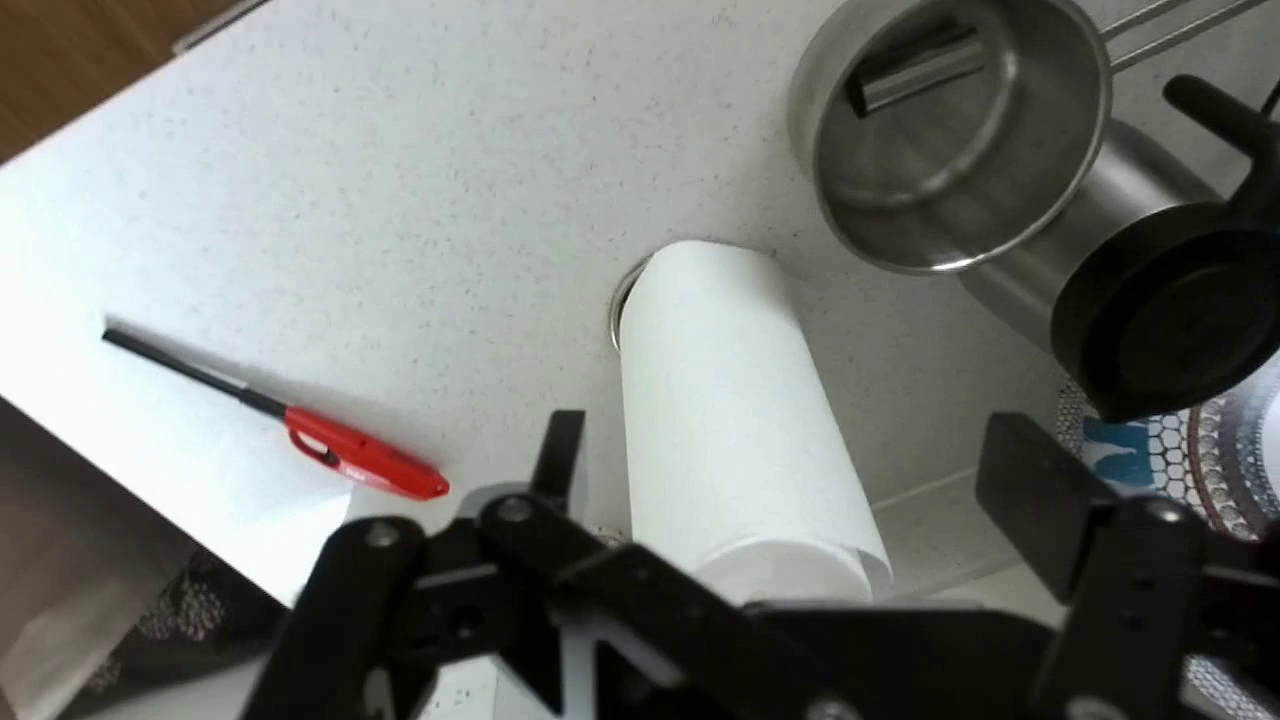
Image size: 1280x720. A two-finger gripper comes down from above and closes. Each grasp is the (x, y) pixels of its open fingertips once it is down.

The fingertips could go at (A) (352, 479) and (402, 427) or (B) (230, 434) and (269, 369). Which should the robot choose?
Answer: A

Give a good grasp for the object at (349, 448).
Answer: [[337, 479], [375, 417]]

